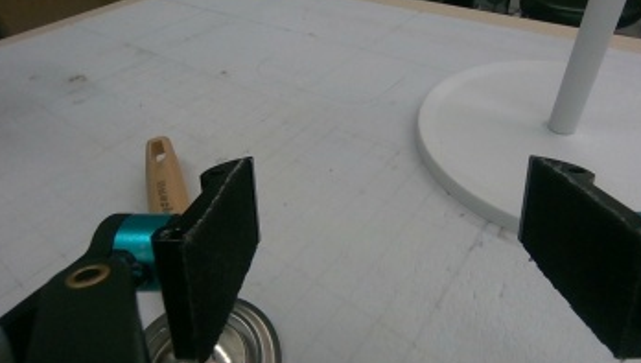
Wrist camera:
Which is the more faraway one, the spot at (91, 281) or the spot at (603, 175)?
the spot at (603, 175)
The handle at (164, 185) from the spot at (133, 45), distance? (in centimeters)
approximately 31.4 centimetres
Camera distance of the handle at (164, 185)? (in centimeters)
approximately 25.2 centimetres
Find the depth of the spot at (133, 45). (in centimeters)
approximately 48.6 centimetres
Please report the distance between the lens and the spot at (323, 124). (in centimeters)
approximately 32.6 centimetres
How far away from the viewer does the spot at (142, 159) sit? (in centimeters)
approximately 31.3 centimetres
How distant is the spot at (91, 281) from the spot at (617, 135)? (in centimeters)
approximately 31.8 centimetres
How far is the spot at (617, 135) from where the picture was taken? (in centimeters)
approximately 26.4 centimetres
